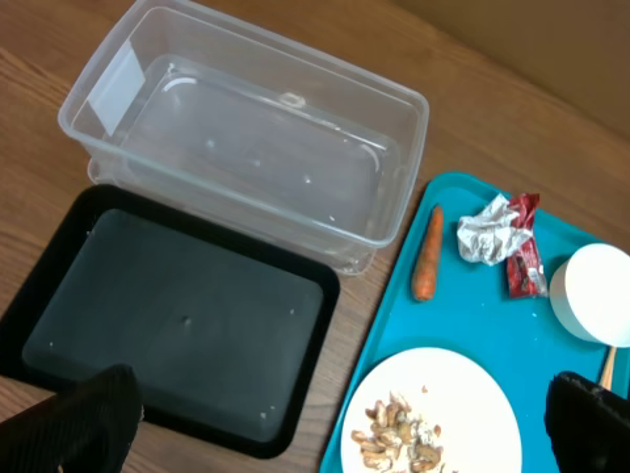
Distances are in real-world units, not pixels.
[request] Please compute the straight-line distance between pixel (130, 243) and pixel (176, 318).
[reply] 9.2 centimetres
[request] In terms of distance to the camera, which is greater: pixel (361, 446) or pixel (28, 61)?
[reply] Pixel (28, 61)
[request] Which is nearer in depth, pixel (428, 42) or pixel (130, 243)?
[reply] Pixel (130, 243)
